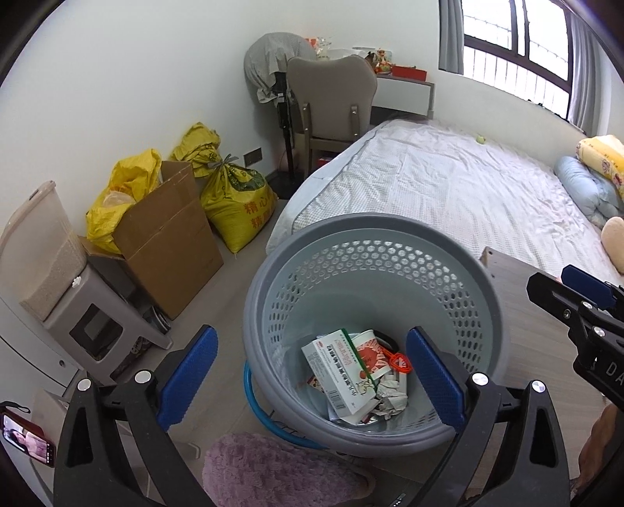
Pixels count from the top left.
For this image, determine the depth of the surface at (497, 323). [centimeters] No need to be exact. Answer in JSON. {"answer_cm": 18}
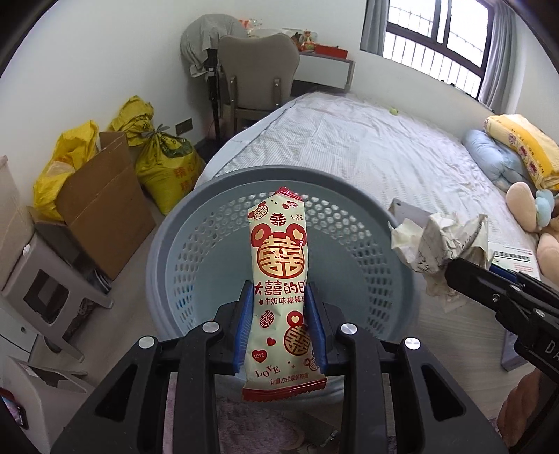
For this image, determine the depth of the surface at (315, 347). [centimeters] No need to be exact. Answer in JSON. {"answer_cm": 8}
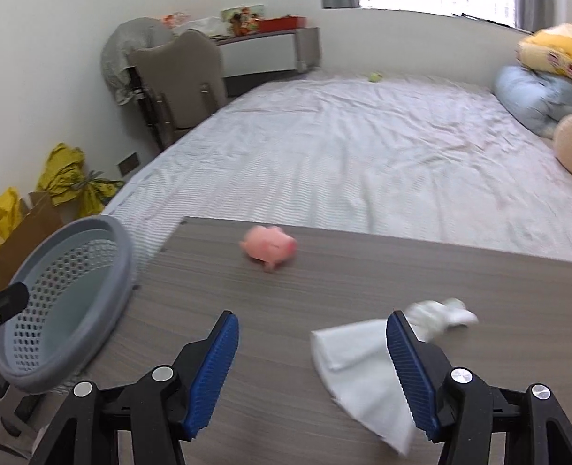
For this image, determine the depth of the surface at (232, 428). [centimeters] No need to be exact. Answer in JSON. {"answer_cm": 16}
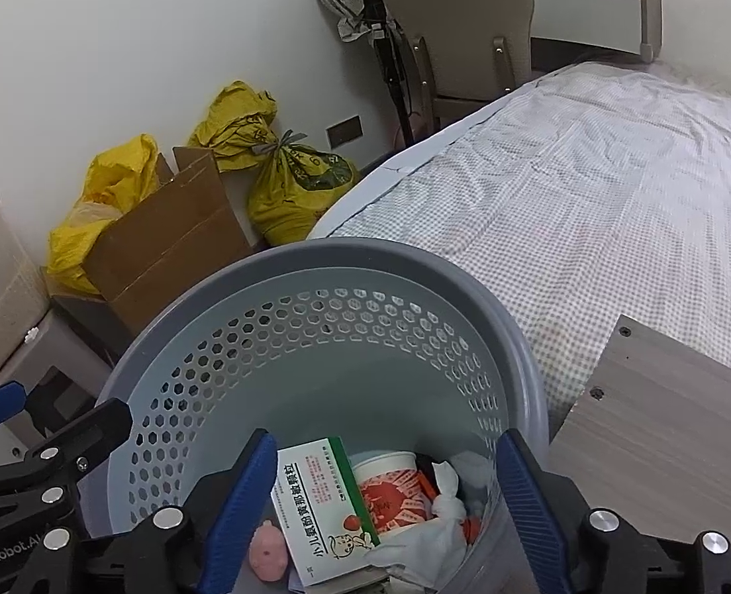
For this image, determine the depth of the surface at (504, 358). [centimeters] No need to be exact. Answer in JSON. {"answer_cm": 18}
